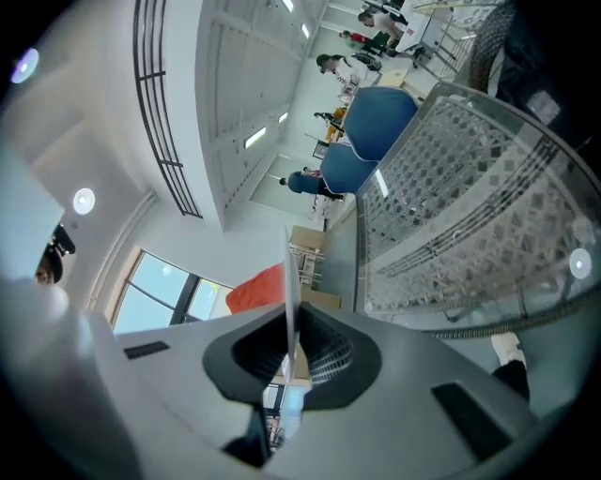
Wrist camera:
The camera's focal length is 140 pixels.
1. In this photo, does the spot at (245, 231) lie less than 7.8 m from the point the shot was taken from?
Yes.
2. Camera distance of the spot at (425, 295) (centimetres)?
Around 20.9 cm.
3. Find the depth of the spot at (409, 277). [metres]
Around 0.266 m.
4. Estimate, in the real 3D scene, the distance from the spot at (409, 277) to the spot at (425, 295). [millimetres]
Around 62 mm.
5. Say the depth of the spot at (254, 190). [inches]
Around 166.6 in.
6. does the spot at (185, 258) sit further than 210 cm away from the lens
Yes.
